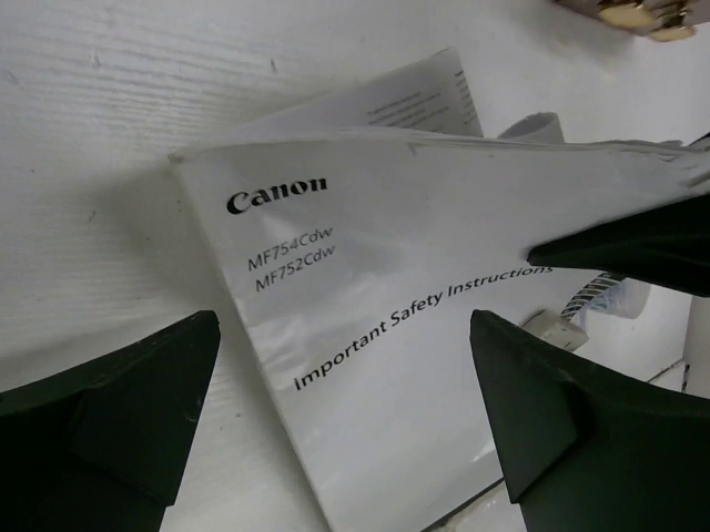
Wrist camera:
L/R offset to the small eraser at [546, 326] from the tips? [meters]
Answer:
0.113 meters right.
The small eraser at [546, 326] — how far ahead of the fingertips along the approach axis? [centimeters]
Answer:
Approximately 4.9 centimeters.
